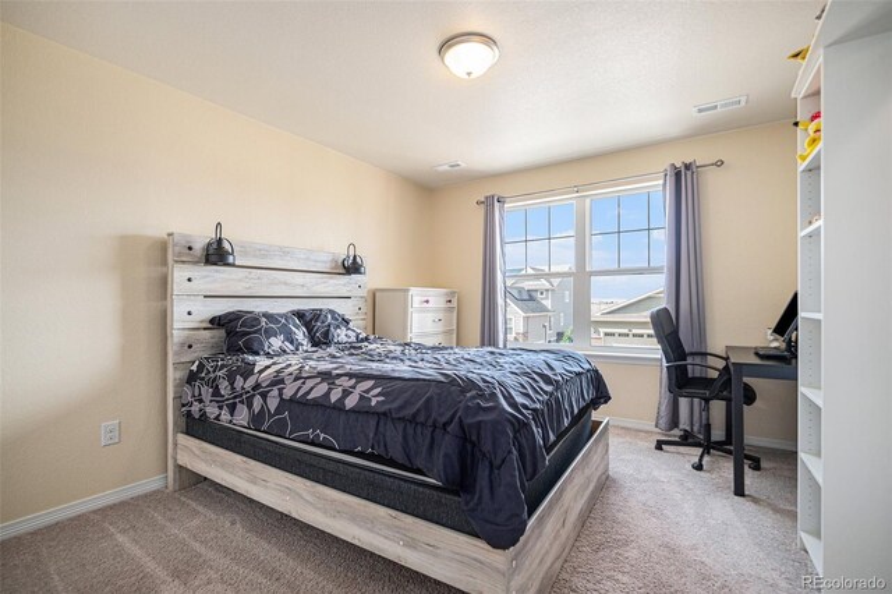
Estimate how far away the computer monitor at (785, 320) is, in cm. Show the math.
Edge pixels: (798, 293), (771, 340)
Physical size ≈ 38.0 cm
Size in the image = √((798 − 771)² + (340 − 293)²) = 54 px
Focal length ≈ 400 px
Distance from the camera = focal length × physical size / size in the image = 400 × 38.0 / 54 = 281.5 cm
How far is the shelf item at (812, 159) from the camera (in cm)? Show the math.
Edge pixels: (798, 170), (823, 144)
Physical size ≈ 16.0 cm
Size in the image = √((823 − 798)² + (170 − 144)²) = 36 px
Distance from the camera = focal length × physical size / size in the image = 400 × 16.0 / 36 = 177.8 cm
